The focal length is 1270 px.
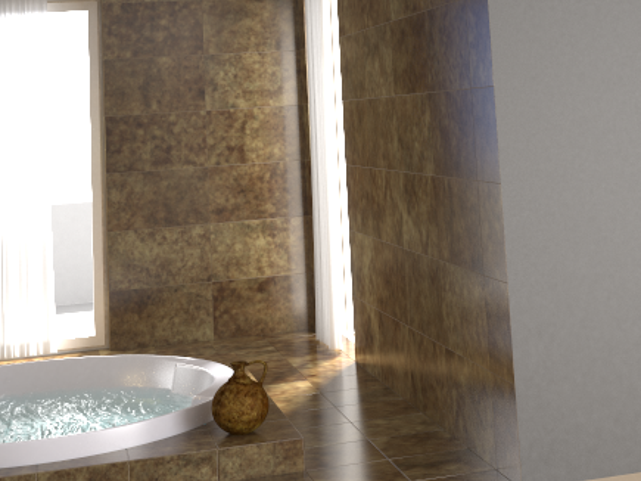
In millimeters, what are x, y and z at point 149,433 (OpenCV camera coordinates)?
(-668, 724, 5463)

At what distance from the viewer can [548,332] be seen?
486 cm

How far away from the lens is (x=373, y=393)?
6.63 metres

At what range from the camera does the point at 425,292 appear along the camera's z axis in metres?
5.92

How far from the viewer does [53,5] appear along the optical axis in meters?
8.20

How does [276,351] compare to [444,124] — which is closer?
[444,124]

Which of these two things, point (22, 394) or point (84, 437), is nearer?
point (84, 437)

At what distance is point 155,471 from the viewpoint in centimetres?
524

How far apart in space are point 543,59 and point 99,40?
167 inches

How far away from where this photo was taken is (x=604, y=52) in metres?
4.83

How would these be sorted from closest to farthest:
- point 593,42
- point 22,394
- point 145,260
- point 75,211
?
point 593,42 → point 22,394 → point 145,260 → point 75,211

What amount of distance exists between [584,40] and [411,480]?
176 centimetres

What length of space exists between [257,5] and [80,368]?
8.77ft

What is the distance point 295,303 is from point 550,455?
3.83 meters

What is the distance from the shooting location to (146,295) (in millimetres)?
8386

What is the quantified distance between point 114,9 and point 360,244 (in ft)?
7.82

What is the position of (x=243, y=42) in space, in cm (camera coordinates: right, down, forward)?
(-51, -128, 836)

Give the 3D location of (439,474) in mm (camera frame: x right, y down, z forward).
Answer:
(457, 847, 5157)

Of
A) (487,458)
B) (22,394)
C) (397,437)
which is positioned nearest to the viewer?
(487,458)

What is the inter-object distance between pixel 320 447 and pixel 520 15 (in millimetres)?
2038

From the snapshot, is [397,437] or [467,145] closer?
[467,145]

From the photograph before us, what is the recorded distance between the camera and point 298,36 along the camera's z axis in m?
8.43

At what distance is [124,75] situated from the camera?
27.0 ft
